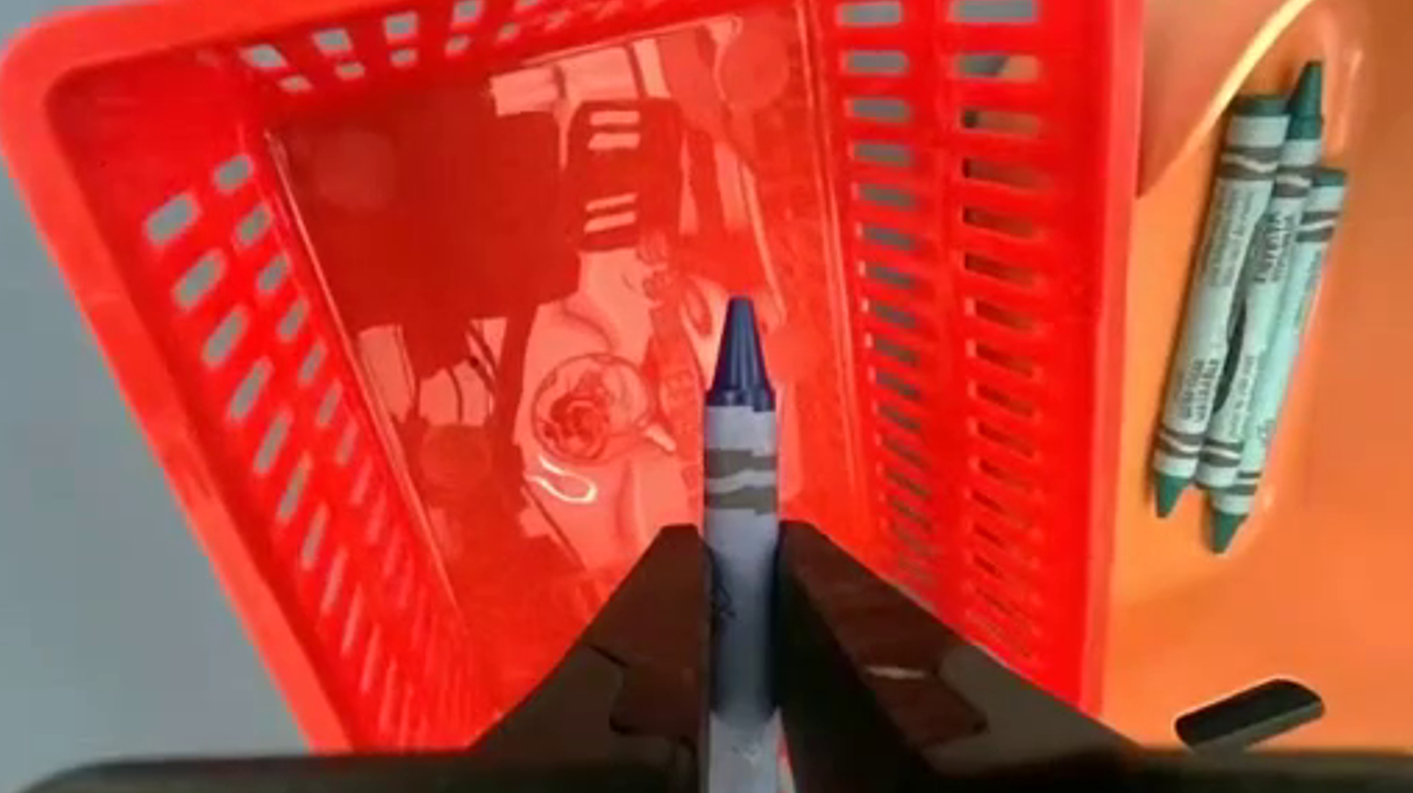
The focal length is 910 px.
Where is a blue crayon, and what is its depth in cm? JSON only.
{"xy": [744, 402], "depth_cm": 9.9}
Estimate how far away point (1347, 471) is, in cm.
20.2
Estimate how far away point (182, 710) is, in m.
0.164
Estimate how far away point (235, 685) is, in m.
0.165
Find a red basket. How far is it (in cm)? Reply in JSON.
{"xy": [415, 173], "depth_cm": 13.7}
